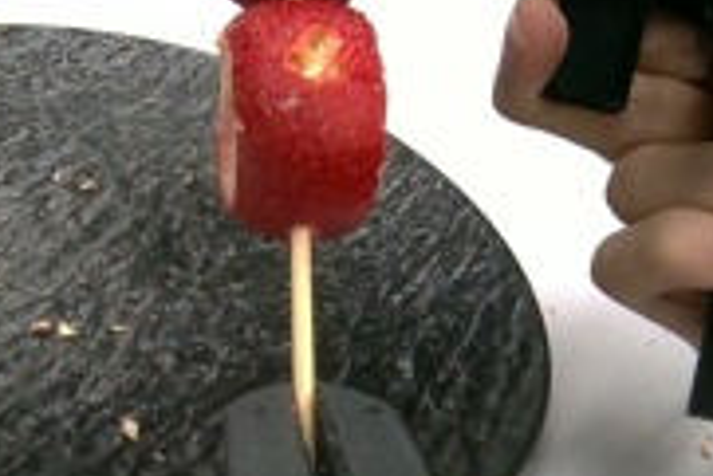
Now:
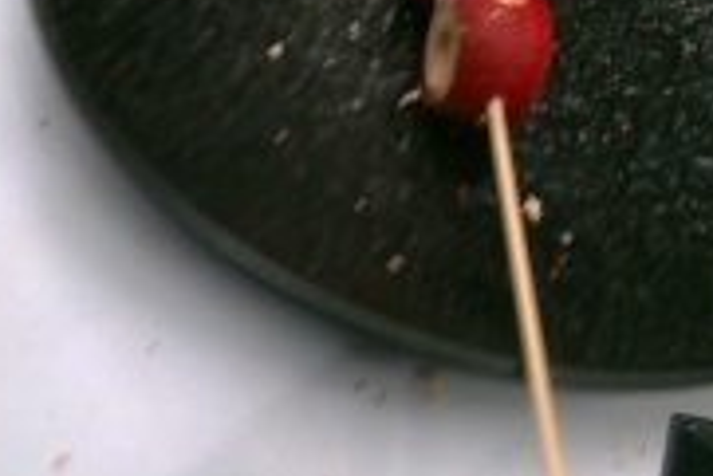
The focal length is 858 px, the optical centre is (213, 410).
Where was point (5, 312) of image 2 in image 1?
out of view
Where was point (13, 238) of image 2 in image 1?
out of view
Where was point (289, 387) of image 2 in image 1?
out of view
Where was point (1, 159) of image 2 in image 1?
out of view
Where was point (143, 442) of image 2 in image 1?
out of view
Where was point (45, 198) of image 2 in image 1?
out of view
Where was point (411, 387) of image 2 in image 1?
out of view
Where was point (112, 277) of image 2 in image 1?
out of view
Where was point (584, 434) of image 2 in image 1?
out of view
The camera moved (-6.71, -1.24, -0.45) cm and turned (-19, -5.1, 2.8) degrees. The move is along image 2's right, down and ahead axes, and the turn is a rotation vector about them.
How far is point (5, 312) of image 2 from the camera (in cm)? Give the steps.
Same point in image 1: out of view, so can't triangulate
Estimated depth ≈ 16.1 cm
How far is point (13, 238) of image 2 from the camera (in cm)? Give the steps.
Same point in image 1: out of view, so can't triangulate
Estimated depth ≈ 16.8 cm
